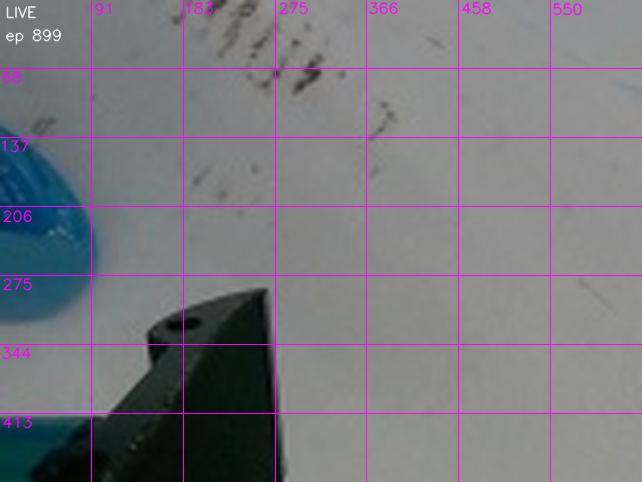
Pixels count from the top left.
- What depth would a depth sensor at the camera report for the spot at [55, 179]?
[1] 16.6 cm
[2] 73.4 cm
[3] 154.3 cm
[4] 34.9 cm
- 4
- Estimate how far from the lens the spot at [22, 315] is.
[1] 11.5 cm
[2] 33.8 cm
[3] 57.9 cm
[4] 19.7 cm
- 2
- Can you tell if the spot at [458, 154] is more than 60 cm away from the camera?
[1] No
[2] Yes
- 1
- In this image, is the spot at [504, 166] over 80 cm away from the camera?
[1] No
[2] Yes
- 1
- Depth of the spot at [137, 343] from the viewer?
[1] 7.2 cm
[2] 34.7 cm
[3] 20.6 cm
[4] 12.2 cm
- 2
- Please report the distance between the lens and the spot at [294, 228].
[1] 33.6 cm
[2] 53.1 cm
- 1
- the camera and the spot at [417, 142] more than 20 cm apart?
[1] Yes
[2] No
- 1
